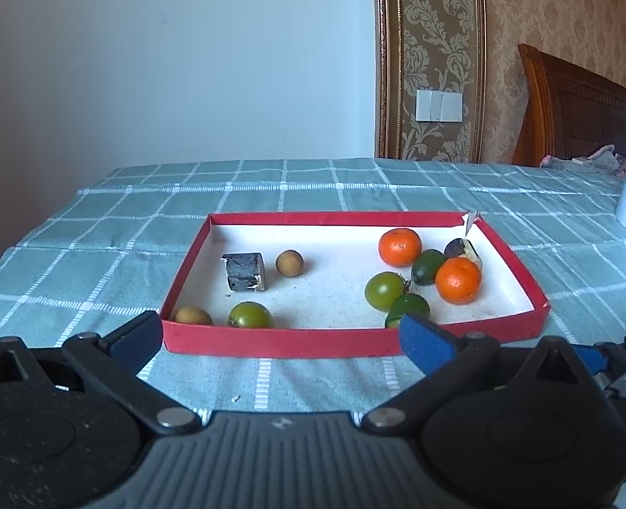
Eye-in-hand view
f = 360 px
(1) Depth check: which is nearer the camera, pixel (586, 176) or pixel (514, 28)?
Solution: Pixel (586, 176).
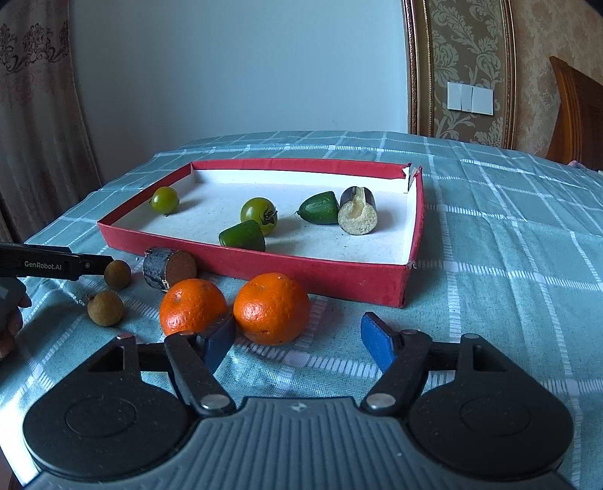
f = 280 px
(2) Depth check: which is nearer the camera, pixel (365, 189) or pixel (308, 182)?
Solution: Pixel (365, 189).
